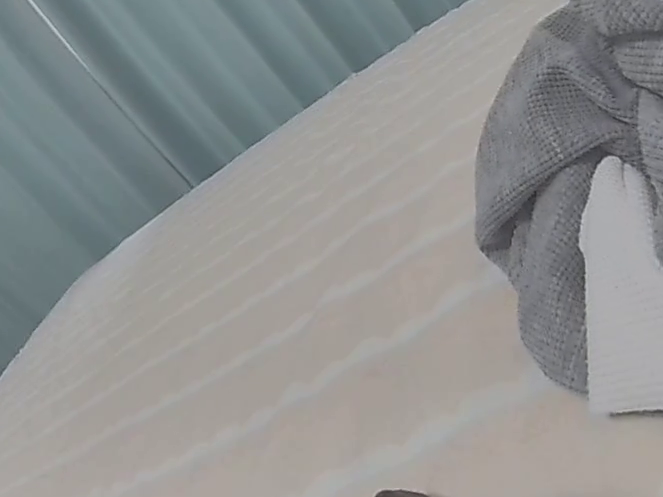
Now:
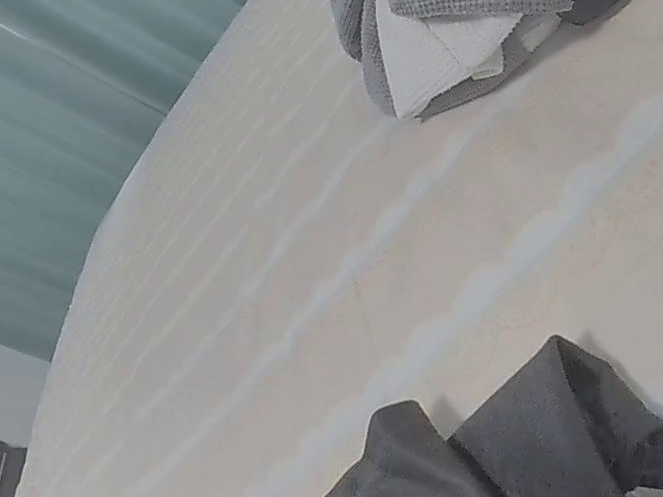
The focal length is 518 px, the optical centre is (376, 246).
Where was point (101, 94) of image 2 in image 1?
[131, 143]
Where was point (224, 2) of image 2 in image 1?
[287, 97]
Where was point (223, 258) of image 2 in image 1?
[222, 443]
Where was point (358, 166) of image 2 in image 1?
[481, 434]
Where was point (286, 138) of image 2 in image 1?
[351, 314]
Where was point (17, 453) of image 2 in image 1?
out of view
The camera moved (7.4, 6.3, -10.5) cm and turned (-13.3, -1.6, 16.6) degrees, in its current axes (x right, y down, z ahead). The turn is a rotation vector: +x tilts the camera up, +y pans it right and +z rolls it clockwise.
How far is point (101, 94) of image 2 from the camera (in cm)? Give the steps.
Same point in image 1: (131, 143)
Lens distortion: too large to triangulate
Depth by eye ~ 141.2 cm
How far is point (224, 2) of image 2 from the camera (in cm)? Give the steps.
Same point in image 1: (287, 97)
Lens distortion: too large to triangulate
Depth by eye ~ 127.5 cm
